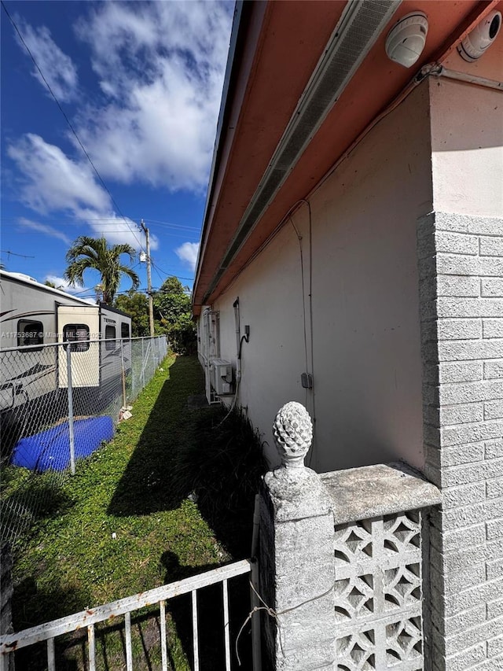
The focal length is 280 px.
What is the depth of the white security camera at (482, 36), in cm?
121.8
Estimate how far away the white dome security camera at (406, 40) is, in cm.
108.8
